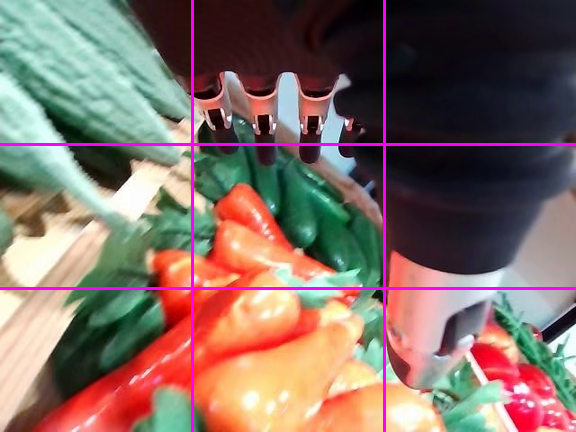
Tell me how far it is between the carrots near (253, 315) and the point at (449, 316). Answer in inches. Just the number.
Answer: 2.3
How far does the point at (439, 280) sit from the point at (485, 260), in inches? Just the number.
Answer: 0.4
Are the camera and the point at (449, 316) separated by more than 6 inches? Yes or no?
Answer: no
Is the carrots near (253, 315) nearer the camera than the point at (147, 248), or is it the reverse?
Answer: carrots near (253, 315)
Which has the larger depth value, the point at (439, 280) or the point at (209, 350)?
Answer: point at (209, 350)
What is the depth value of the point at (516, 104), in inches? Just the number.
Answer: 1.8
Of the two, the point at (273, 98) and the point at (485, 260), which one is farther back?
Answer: point at (273, 98)
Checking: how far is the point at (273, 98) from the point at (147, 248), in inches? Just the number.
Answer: 4.3
